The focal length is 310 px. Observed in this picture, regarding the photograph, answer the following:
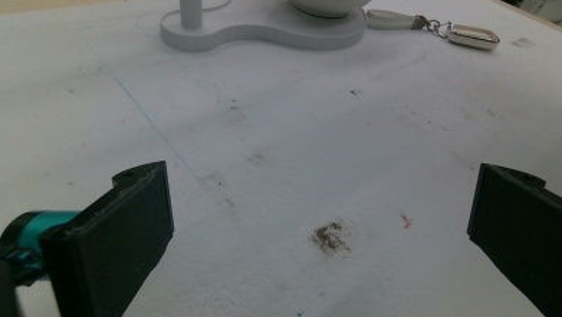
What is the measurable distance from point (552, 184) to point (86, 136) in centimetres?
35.8

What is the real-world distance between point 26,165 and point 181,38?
16.6cm

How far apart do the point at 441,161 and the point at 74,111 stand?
281mm

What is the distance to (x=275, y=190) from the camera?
20.4 cm

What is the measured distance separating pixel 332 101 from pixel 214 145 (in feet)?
0.38

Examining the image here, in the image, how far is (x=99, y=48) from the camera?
28.0 centimetres

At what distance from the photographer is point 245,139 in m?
0.23

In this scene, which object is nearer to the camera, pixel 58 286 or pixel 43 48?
pixel 58 286

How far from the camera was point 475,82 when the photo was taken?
1.138 feet

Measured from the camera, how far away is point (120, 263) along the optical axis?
69 millimetres

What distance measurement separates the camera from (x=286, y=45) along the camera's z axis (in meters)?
0.33

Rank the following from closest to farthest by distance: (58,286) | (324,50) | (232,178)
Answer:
(58,286), (232,178), (324,50)

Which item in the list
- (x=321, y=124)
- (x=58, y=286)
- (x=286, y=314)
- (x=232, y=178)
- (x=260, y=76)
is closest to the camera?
(x=58, y=286)

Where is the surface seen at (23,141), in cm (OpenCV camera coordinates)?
(-16.3, -1.1, 20.1)

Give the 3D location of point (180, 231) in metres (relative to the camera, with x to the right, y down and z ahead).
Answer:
(-0.056, 0.041, 0.175)

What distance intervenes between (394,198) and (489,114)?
6.95 inches

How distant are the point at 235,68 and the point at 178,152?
11.5 cm

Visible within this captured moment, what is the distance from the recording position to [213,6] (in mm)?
349

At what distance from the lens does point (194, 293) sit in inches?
6.10

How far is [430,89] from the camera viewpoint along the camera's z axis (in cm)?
32.0

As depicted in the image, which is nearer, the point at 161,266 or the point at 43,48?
the point at 161,266

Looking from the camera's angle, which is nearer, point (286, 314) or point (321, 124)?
point (286, 314)

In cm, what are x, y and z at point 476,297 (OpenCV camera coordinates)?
(11.2, 8.0, 17.4)
